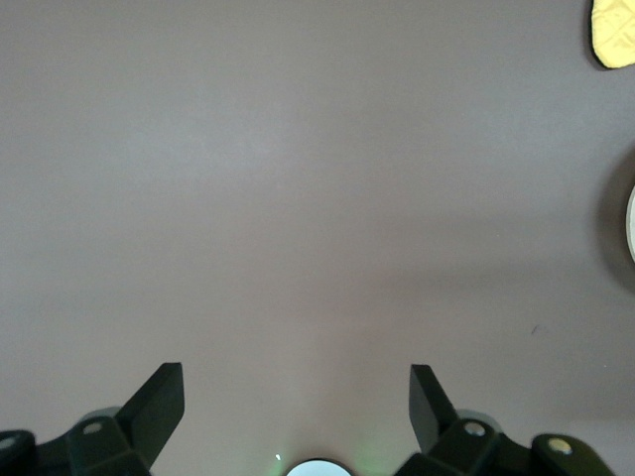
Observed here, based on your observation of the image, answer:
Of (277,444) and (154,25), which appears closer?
(154,25)

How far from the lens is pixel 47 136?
0.648 metres

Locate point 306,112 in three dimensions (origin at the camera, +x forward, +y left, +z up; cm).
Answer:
(61.5, 2.3, 20.8)

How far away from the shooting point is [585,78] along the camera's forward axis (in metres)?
0.582

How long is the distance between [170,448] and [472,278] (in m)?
0.653

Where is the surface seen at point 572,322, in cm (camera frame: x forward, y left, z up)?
(65.0, -43.0, -13.7)

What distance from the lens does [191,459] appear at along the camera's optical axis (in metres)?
0.742

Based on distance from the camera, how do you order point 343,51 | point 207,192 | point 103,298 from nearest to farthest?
point 343,51 → point 207,192 → point 103,298

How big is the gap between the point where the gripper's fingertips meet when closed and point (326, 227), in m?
0.490

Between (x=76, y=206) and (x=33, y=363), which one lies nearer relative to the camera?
(x=76, y=206)

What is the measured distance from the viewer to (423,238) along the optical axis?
25.18 inches

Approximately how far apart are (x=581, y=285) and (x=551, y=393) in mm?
201

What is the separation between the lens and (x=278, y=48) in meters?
0.601

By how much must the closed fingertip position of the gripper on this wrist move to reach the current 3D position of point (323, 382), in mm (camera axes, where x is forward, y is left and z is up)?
(532, -16, -192)

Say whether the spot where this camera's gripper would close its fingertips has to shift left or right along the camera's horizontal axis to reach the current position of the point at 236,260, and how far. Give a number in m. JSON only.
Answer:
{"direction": "left", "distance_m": 0.135}

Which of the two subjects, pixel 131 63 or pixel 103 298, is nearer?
pixel 131 63

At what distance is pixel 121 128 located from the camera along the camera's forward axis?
25.12 inches

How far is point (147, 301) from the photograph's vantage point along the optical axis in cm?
68.9

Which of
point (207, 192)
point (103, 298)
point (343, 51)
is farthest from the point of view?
point (103, 298)

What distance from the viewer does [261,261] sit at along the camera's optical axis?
66.3 cm

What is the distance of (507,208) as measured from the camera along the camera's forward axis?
0.623 meters

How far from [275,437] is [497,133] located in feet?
2.177

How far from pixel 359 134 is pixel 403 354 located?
15.17 inches

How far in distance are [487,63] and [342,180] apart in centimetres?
28.5

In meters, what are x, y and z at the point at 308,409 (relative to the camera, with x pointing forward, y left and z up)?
(0.707, 0.023, -0.308)

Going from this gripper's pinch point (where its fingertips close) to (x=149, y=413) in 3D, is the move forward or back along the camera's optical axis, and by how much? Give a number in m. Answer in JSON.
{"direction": "back", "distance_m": 0.043}

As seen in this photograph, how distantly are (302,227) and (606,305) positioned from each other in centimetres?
52.9
